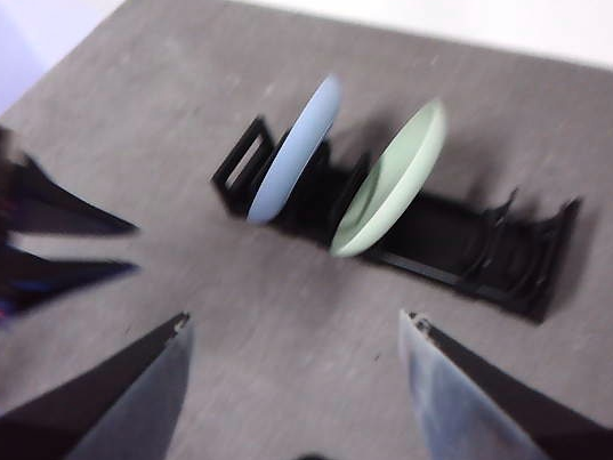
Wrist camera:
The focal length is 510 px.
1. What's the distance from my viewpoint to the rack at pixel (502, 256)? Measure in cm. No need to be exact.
58 centimeters.
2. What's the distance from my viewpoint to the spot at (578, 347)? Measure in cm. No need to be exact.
53 centimeters.
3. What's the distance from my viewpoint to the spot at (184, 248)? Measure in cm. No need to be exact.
68 centimeters.
